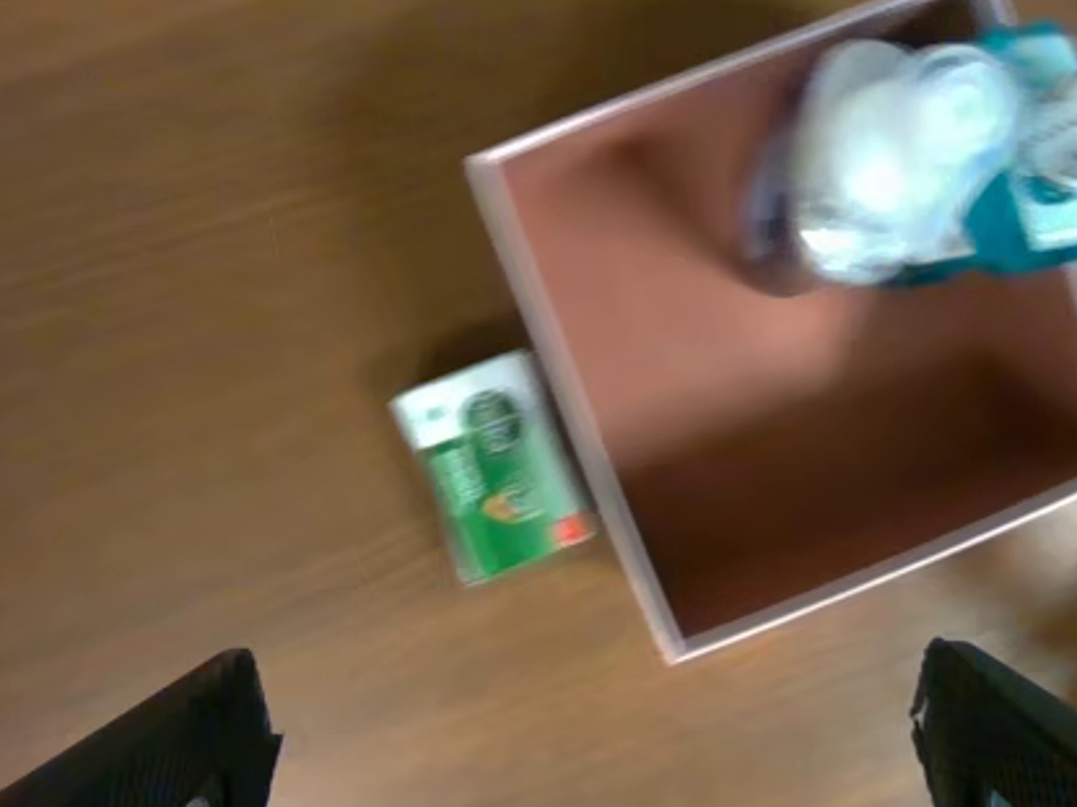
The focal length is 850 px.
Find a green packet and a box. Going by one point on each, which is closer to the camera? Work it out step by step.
Green packet: at (473, 416), depth: about 35.3 cm
Box: at (823, 432), depth: about 38.9 cm
Comparison: 35.3 < 38.9
Answer: green packet
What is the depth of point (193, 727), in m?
0.078
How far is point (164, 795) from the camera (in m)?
0.073
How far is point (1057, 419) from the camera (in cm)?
35.4
